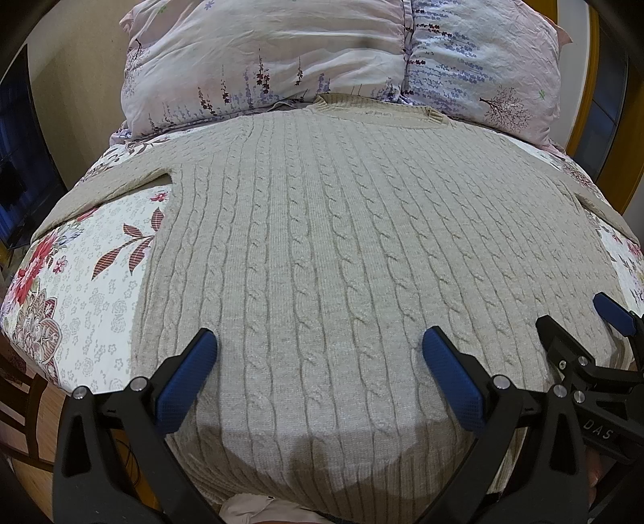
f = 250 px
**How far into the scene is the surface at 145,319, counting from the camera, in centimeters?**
11.6 cm

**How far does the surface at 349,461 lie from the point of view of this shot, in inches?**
3.0 in

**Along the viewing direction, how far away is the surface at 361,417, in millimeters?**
90 mm

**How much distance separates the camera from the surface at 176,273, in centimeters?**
13.8 cm

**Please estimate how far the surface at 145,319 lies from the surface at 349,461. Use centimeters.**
13.0 cm

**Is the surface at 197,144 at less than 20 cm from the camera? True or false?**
False

